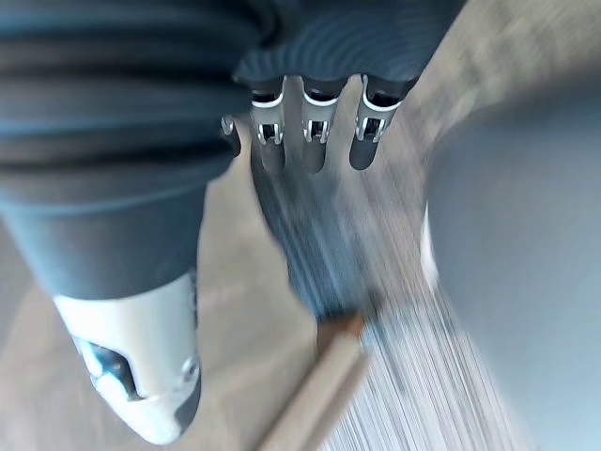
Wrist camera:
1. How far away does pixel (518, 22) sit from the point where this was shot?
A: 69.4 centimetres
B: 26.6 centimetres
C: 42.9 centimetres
C
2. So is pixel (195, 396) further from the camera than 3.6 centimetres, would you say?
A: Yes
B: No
A
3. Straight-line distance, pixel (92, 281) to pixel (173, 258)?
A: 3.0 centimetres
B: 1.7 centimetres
B
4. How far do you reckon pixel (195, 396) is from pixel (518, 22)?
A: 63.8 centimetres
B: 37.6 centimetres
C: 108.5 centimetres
A
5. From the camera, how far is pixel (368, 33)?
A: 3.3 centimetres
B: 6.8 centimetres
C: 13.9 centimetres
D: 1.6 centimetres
B
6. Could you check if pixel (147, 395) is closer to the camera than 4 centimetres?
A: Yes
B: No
B
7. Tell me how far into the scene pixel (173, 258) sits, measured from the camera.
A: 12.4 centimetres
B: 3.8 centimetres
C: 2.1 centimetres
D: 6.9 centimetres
D
